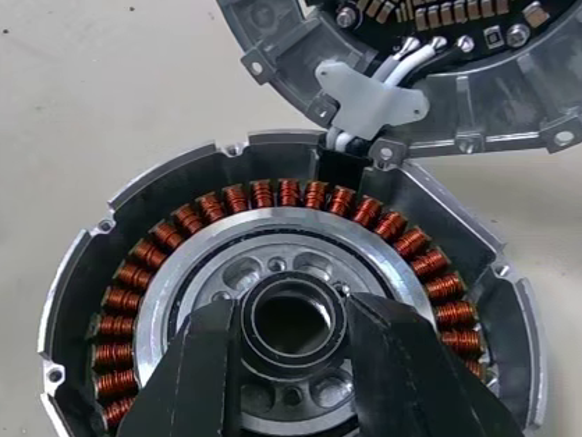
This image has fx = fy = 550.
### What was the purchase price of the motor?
The photo cannot show its price.

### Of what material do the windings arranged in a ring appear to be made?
The windings appear to be made of copper wire.

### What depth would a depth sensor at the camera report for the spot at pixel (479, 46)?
10.1 cm

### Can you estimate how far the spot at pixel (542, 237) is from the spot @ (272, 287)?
7.5 cm

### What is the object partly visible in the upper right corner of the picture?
It is a grey, rounded cover holding a dark circuit board with electronic components.

